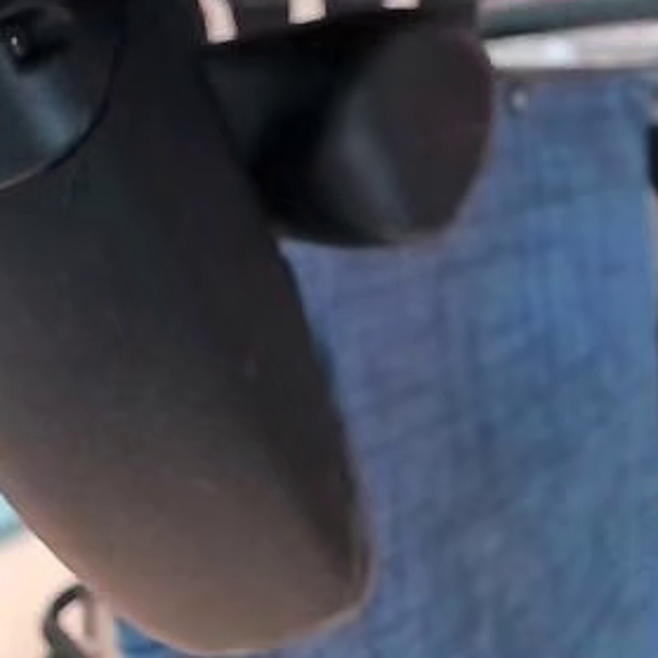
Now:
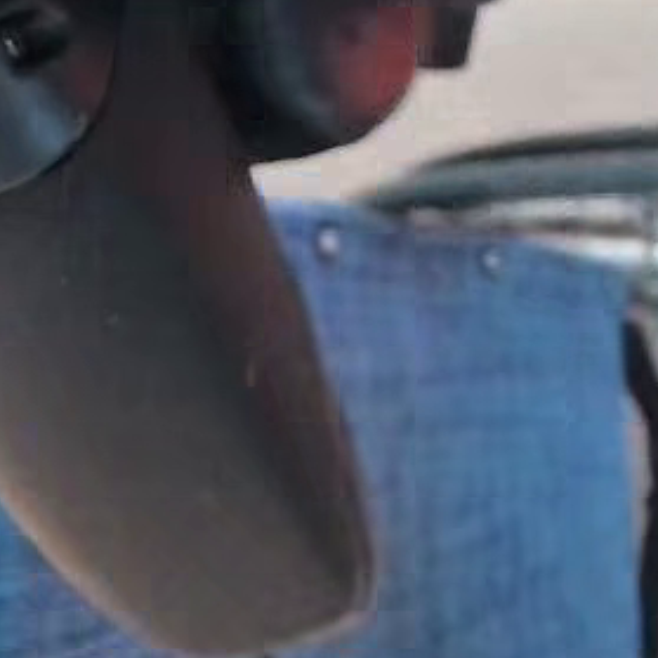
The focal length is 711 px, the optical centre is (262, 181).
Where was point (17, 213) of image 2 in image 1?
on the gripper
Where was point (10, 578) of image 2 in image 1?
hidden
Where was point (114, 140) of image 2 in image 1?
on the gripper
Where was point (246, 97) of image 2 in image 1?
moved
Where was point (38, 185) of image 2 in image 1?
on the gripper
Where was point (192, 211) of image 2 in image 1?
on the gripper
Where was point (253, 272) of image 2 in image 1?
on the gripper
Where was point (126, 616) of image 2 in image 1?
on the gripper
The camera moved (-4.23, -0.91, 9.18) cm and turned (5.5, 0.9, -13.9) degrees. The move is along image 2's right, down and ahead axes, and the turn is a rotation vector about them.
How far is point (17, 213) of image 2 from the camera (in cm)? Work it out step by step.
In image 1: it moves with the camera, so can't triangulate
Estimated depth ≈ 6.2 cm
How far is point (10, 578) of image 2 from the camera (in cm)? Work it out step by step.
In image 1: hidden, so can't triangulate
Estimated depth ≈ 17.4 cm
